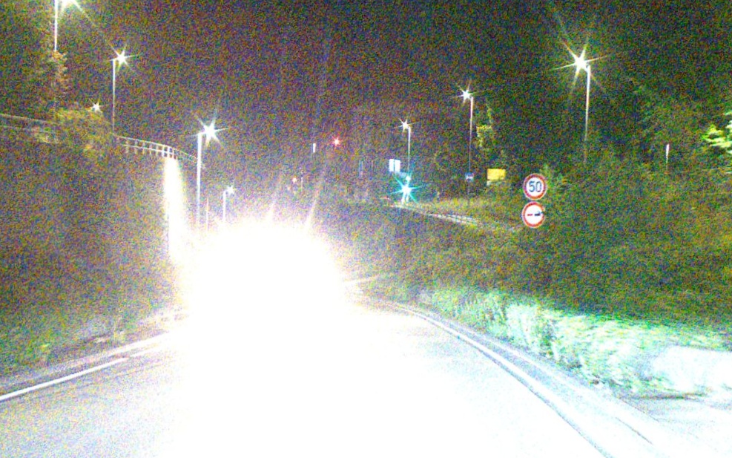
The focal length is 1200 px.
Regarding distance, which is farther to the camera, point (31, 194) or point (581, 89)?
point (581, 89)

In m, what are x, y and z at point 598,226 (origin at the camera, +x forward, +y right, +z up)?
(19.00, 3.72, 0.05)

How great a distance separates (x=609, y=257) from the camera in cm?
1761

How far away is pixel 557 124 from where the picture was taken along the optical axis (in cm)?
7331

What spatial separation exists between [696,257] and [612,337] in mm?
1686

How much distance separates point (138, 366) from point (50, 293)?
1912 millimetres

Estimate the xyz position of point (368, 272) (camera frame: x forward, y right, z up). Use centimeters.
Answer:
(7687, 24, -263)

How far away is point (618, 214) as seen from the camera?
19817 mm

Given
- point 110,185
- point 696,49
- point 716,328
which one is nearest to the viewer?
point 716,328

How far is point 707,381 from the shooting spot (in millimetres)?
13551

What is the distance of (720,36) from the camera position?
179 feet

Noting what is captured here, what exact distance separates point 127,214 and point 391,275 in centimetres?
3528

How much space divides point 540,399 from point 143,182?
23510 mm

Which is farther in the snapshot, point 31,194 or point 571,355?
point 31,194

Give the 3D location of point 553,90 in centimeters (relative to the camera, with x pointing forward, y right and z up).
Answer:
(7818, 1232, 870)

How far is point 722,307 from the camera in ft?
47.9

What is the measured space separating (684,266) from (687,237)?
1.02 metres

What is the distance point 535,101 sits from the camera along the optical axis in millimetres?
72589

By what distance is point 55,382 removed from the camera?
16.9 meters

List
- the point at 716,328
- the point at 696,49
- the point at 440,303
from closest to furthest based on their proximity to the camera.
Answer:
the point at 716,328
the point at 440,303
the point at 696,49

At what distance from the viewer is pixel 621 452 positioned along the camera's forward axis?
10065 millimetres

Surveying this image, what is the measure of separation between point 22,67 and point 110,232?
22.1m

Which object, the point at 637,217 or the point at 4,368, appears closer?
the point at 4,368
